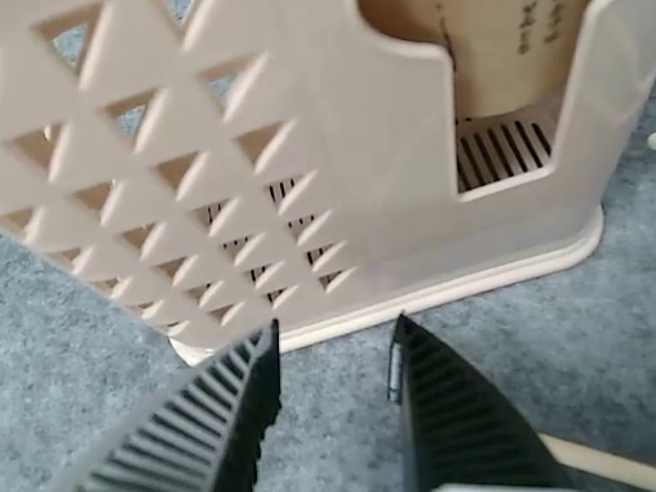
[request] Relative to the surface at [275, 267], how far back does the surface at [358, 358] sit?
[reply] 39 millimetres
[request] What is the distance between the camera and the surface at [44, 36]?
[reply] 76 millimetres
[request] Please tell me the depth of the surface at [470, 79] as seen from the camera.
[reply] 108 millimetres
